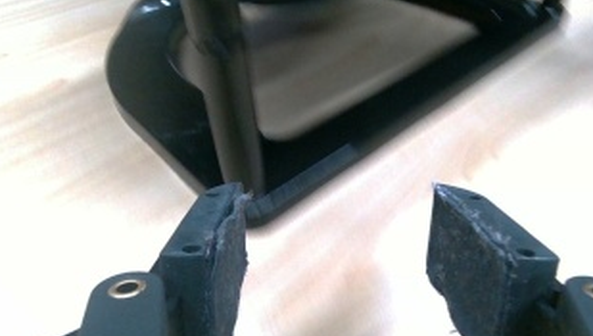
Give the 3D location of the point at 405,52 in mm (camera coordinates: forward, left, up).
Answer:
(269, -70, 73)

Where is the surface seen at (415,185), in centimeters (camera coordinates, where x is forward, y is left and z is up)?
(18.4, -5.3, -0.8)

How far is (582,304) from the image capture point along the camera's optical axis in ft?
0.20

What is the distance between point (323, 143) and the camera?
0.20 m

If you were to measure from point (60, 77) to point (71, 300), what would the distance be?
17.0cm

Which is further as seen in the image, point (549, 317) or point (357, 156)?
point (357, 156)

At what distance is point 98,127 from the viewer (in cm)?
22.3

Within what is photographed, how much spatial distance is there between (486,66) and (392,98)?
67 millimetres

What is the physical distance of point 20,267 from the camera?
15.8 centimetres

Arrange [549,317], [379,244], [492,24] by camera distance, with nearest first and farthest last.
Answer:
1. [549,317]
2. [379,244]
3. [492,24]

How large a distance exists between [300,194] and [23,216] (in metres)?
0.12

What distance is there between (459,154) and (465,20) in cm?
14.6

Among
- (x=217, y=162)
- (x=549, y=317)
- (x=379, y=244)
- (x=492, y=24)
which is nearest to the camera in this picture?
(x=549, y=317)

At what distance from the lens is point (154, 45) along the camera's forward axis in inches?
10.39

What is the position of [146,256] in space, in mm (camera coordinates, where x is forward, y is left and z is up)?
(160, 58, -35)

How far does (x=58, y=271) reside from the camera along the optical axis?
0.16 metres

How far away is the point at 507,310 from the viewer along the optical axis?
0.230 feet

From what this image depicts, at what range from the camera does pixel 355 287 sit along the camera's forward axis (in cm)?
14.7

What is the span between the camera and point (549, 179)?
0.603ft

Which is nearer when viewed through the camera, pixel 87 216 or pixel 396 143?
pixel 87 216

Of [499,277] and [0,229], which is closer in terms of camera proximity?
[499,277]

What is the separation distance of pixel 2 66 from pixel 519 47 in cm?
33.4

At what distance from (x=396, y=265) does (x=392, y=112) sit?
0.09 m
